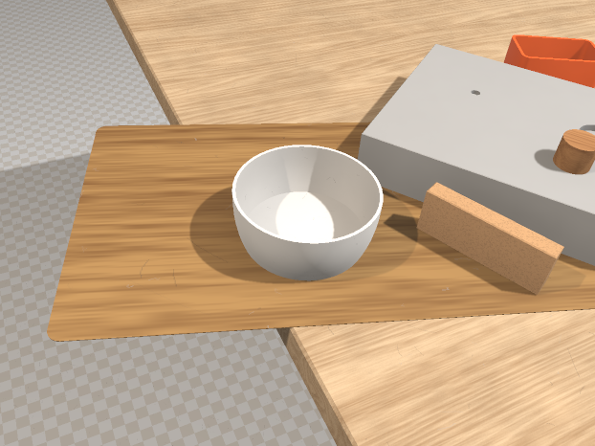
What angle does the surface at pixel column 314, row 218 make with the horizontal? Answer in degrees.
0
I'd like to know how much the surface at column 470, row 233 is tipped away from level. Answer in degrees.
90
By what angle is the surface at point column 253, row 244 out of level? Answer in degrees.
82
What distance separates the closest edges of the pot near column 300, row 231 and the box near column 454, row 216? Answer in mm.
35
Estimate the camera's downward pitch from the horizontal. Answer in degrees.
43
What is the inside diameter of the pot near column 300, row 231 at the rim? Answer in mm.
101
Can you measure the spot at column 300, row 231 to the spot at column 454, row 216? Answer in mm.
112
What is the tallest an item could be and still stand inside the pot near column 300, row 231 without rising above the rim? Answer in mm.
40
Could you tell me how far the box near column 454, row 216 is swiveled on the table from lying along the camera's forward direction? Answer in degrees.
53
